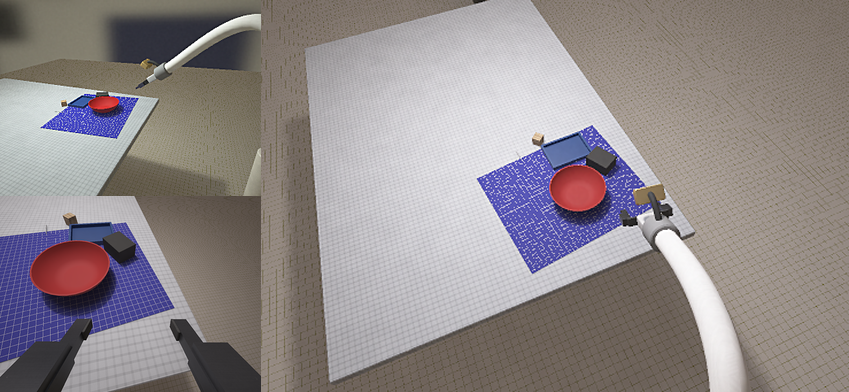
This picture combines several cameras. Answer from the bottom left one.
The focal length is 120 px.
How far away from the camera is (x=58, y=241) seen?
0.35m

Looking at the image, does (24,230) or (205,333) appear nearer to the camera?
(24,230)

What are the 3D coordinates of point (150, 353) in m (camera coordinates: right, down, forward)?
(0.036, 0.109, 0.212)

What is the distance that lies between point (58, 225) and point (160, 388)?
1095 millimetres

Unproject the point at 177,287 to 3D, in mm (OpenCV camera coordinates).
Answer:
(121, -17, 295)

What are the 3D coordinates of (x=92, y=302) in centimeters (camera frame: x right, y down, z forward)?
(-8.5, 1.8, 25.7)

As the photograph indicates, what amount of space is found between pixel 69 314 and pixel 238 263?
211.3 cm

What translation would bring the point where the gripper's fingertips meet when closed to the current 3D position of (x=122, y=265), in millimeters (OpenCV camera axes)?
(-24, -106, 214)

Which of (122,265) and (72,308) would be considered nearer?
(72,308)

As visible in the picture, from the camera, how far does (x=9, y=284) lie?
0.27m

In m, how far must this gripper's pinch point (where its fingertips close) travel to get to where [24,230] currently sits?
0.49

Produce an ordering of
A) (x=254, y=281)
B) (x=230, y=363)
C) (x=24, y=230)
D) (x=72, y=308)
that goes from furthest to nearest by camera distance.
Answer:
(x=254, y=281) → (x=24, y=230) → (x=72, y=308) → (x=230, y=363)

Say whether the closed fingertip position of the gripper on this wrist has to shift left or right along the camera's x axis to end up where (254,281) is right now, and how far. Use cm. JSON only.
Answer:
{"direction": "right", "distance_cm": 150.1}

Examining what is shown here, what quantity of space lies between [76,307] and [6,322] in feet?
0.43

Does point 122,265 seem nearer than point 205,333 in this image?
Yes

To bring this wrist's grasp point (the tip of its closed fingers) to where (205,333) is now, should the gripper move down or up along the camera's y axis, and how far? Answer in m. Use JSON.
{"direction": "down", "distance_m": 0.324}

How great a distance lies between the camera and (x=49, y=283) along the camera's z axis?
0.829ft

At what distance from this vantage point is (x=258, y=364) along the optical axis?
3.062ft

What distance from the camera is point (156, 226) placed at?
189.9 centimetres

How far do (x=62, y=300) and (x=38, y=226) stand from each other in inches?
12.54

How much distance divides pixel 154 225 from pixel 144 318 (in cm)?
208.0

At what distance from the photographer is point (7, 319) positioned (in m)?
0.23

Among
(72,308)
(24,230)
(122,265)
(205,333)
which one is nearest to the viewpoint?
(72,308)

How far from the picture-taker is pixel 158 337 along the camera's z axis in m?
0.23

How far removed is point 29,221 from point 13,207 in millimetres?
134

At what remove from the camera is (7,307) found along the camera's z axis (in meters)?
0.24

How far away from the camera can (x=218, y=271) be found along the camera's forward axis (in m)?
1.45
